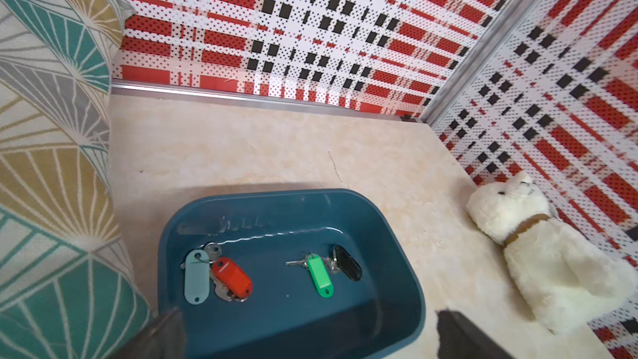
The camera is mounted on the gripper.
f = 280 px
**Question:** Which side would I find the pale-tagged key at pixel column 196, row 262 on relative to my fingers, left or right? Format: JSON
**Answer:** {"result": "left"}

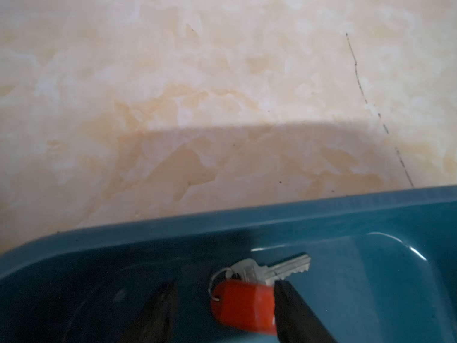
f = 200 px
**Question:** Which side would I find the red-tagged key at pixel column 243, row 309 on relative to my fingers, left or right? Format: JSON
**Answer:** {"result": "right"}

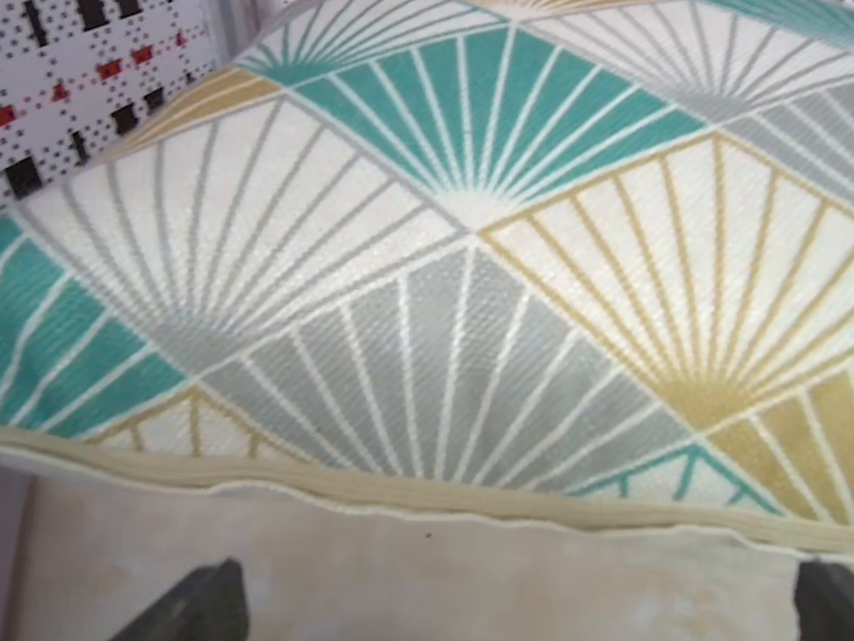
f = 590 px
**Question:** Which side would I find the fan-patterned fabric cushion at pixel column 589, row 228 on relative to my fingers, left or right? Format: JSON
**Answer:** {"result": "right"}

